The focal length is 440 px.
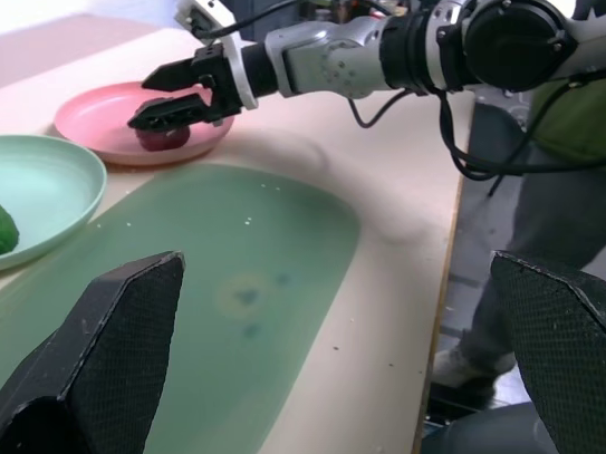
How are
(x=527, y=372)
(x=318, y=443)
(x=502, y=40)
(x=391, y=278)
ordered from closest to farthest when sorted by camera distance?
(x=527, y=372) < (x=318, y=443) < (x=502, y=40) < (x=391, y=278)

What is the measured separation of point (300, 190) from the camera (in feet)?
1.394

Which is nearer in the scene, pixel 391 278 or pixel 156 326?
pixel 156 326

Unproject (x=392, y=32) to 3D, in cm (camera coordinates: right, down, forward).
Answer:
(7.0, -15.4, 34.8)

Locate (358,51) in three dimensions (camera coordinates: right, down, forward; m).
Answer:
(0.046, -0.144, 0.361)

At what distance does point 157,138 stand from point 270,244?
18.4 centimetres

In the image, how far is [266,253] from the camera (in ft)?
1.147

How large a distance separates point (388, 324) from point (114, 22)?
2.794ft

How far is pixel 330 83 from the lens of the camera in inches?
15.39

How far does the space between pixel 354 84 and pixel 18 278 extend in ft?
0.990

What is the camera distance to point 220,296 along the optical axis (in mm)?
310

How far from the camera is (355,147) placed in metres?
0.508

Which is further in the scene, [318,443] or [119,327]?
[318,443]

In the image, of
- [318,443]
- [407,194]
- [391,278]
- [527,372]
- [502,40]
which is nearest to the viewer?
[527,372]

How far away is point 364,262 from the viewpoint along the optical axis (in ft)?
1.162

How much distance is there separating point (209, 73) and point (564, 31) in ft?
0.928

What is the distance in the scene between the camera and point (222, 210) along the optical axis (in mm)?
388

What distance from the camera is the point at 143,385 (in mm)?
76

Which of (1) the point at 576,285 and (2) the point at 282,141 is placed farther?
(2) the point at 282,141

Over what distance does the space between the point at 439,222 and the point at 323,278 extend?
0.453 ft

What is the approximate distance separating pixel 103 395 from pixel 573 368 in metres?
0.074

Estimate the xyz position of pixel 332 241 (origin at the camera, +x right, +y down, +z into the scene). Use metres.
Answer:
(0.024, 0.012, 0.369)

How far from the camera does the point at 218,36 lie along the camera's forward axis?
0.396 m
